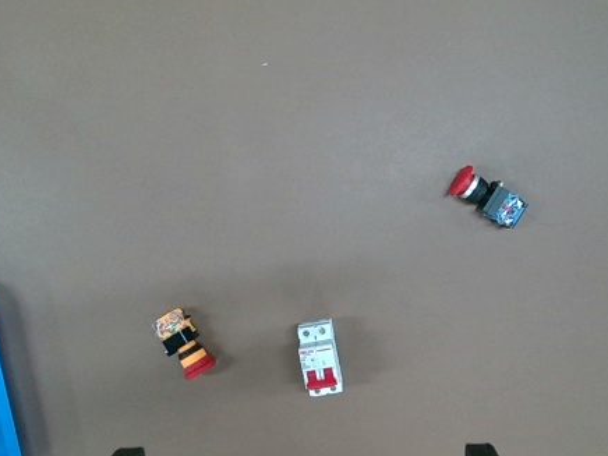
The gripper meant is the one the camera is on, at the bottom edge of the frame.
If the jaws kept going straight ahead, would they pass within 0.04 m of the white circuit breaker at (318, 357)? Yes or no? no
What advance is still needed to bring the fingertips level with the white circuit breaker at (318, 357)? Reply in plain English. Measured along the approach axis, the fingertips are short of the white circuit breaker at (318, 357) by 0.386 m.
